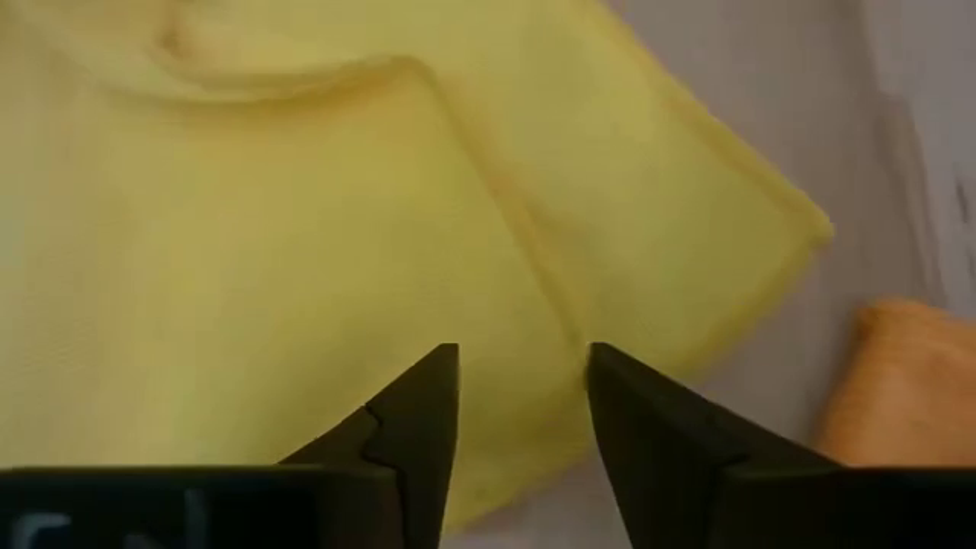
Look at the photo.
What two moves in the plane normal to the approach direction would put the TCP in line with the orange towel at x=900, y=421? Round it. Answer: 0.08 meters right, then 0.01 meters down
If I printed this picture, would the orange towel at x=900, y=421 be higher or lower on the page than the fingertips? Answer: Lower
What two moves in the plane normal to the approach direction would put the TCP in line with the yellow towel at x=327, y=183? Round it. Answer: 0.05 meters left, then 0.03 meters up
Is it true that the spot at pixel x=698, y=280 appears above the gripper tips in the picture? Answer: Yes
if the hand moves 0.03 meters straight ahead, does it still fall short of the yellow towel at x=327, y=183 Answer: Yes
